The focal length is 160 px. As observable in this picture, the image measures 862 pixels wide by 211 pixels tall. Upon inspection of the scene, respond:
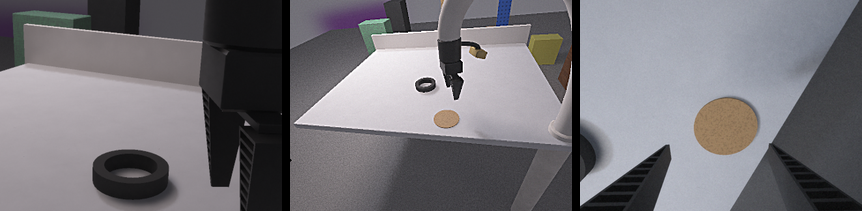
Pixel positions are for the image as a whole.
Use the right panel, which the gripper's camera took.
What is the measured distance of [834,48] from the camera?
3.088ft

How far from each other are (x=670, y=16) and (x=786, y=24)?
0.152m

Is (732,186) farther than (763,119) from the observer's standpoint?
Yes

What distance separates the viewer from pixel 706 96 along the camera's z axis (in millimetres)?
240

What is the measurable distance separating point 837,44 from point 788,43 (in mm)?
970

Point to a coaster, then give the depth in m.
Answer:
[725,126], 0.255 m

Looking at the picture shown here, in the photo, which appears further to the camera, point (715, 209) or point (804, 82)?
point (715, 209)

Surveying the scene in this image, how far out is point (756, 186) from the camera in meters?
1.290

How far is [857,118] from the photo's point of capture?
1.122 meters

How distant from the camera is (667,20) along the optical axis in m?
0.202

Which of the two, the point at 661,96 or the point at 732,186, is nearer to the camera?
the point at 661,96

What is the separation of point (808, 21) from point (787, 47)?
0.040 metres

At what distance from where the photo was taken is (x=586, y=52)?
0.682 feet

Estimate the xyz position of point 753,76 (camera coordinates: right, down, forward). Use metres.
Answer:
(0.048, -0.043, 0.234)

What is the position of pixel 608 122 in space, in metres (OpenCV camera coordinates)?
(-0.174, 0.027, 0.244)

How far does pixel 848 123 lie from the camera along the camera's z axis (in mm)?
1132

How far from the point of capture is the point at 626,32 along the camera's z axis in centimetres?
20.3

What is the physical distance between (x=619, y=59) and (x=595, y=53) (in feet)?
0.097
